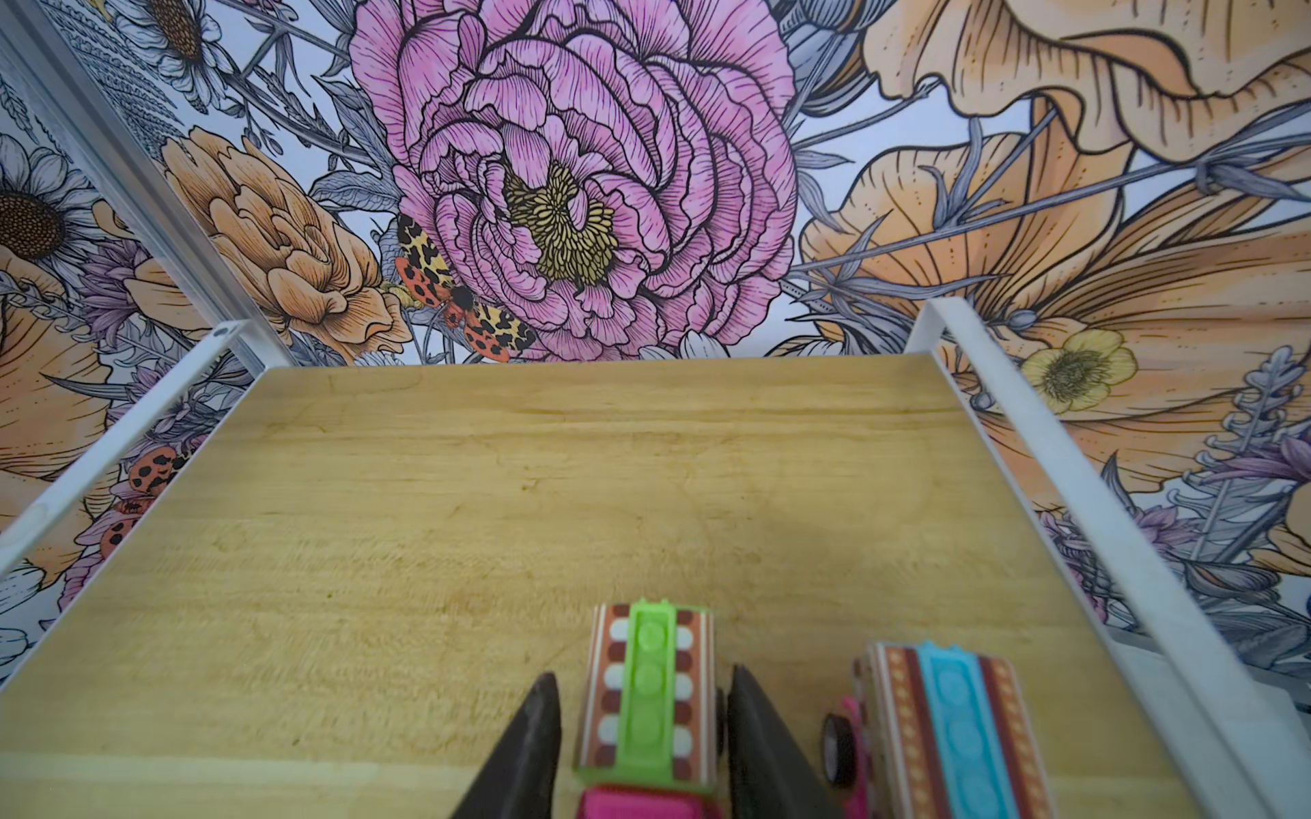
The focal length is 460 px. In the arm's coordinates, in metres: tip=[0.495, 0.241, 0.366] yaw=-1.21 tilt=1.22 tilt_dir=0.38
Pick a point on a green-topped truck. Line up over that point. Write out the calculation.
Green-topped truck: at (649, 659)
Where the gripper would land: (638, 695)
Offset right in the image ≈ 0.003 m
Offset up in the image ≈ 0.003 m
Image right, in the arm's axes = (cos(yaw), sin(yaw)) = (cos(-1.21), sin(-1.21)) = (0.353, -0.936)
Image up, in the arm's axes = (-sin(yaw), cos(yaw)) = (0.936, 0.353)
Move = offset right × image right + offset up × image up = 0.003 × (0.353, -0.936) + 0.003 × (0.936, 0.353) = (0.004, -0.002) m
Goal = tip + move = (0.495, 0.241) + (0.004, -0.002) = (0.499, 0.239) m
Distance to move = √(0.004² + (-0.002)²) = 0.004 m
Lined up to begin with (within 0.02 m)? 0.004 < 0.02, so yes
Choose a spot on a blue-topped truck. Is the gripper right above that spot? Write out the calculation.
Blue-topped truck: at (951, 724)
Where the gripper would land: (638, 695)
Offset right in the image ≈ 0.055 m
Offset up in the image ≈ -0.008 m
Image right, in the arm's axes = (cos(yaw), sin(yaw)) = (cos(-1.21), sin(-1.21)) = (0.353, -0.936)
Image up, in the arm's axes = (-sin(yaw), cos(yaw)) = (0.936, 0.353)
Move = offset right × image right + offset up × image up = 0.055 × (0.353, -0.936) + (-0.008) × (0.936, 0.353) = (0.012, -0.054) m
Goal = tip + move = (0.495, 0.241) + (0.012, -0.054) = (0.507, 0.187) m
Distance to move = √(0.012² + (-0.054)²) = 0.055 m
Lined up (within 0.02 m)? 0.055 ≥ 0.02, so no
